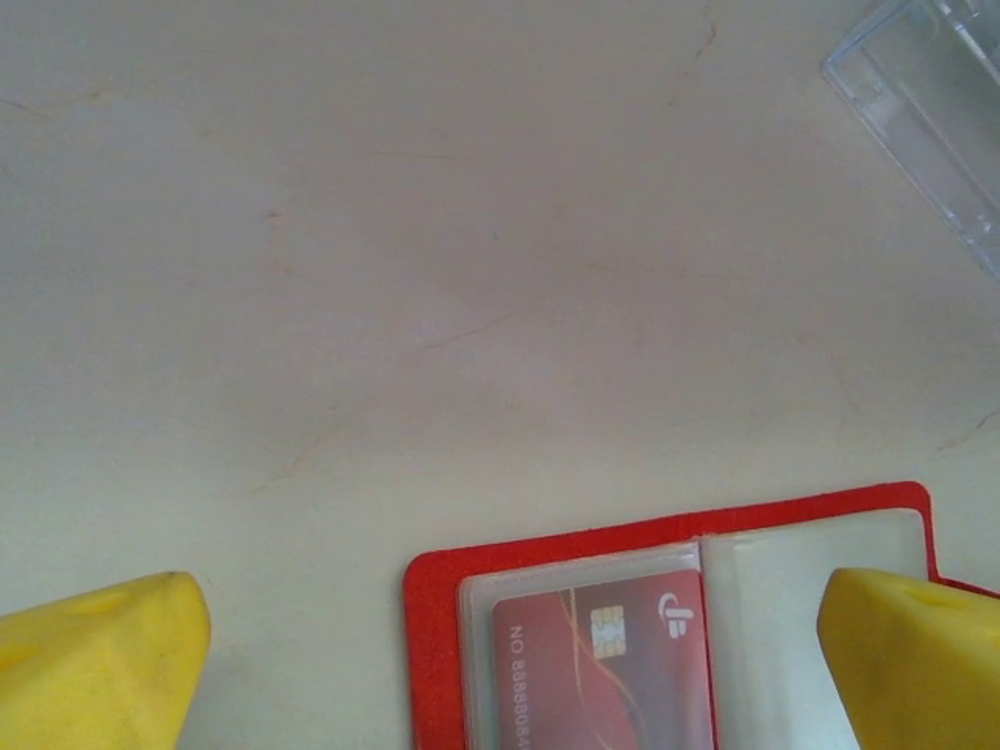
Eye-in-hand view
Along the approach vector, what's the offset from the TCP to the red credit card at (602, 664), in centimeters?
~2.6 centimeters.
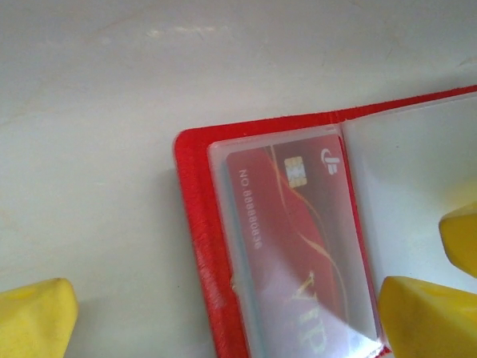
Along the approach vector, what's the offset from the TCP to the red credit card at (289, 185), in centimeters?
~3.4 centimeters.
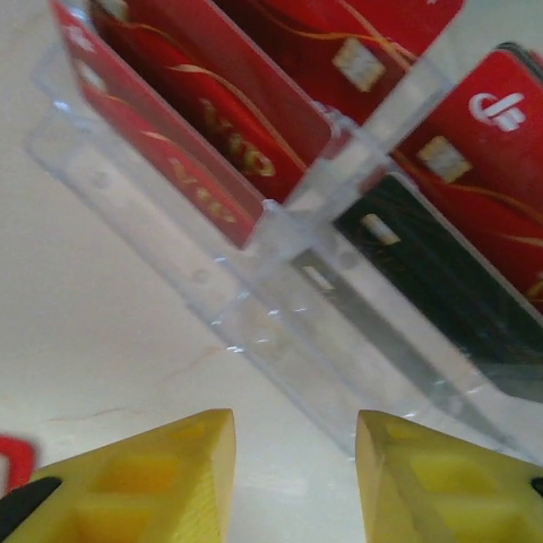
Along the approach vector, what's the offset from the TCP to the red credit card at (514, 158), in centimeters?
~3.0 centimeters.
